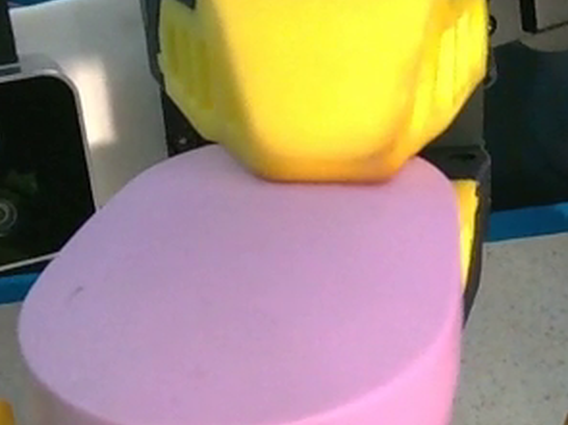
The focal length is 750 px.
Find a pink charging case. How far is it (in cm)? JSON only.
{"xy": [239, 339], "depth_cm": 6.0}
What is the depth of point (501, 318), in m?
0.537
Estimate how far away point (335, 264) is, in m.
0.069
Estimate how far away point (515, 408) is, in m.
0.449
